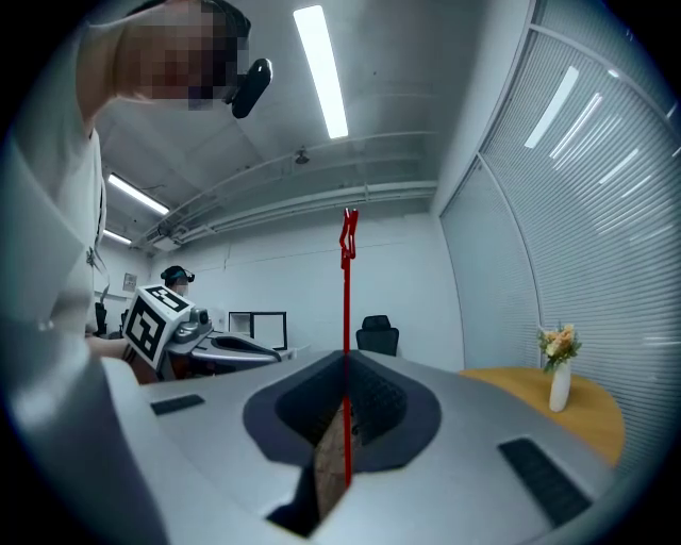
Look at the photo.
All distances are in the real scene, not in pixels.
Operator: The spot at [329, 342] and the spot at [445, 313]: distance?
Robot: It comes to 5.3 feet.
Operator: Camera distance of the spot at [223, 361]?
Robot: It's 0.5 feet away.
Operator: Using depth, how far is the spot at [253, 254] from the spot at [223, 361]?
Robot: Straight line: 10.0 feet.
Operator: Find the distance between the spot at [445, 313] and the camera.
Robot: It's roughly 6.2 feet from the lens.
